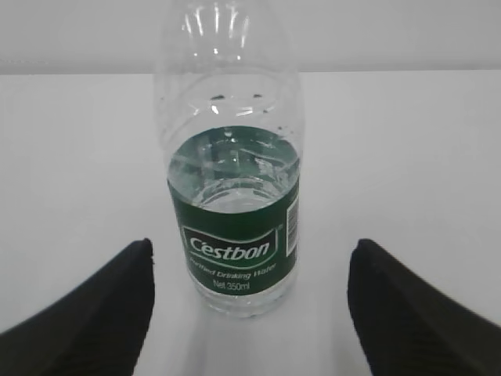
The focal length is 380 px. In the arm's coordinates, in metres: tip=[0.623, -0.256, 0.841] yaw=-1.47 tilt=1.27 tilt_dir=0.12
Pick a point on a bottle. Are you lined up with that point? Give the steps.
Bottle: at (232, 235)
Going straight down, the gripper lands at: (255, 365)
Error right in the image ≈ -0.008 m
Error up in the image ≈ 0.025 m
Image right, in the arm's axes = (cos(yaw), sin(yaw)) = (cos(-1.47), sin(-1.47)) = (0.101, -0.995)
Image up, in the arm's axes = (-sin(yaw), cos(yaw)) = (0.995, 0.101)
Move = error right * image right + error up * image up = -0.008 * (0.101, -0.995) + 0.025 * (0.995, 0.101) = (0.024, 0.010) m
Target = tip + move = (0.623, -0.256) + (0.024, 0.010) = (0.647, -0.246) m
Distance to move = sqrt(0.024^2 + 0.010^2) = 0.026 m
Lined up (within 0.02 m)? 0.026 >= 0.02, so no
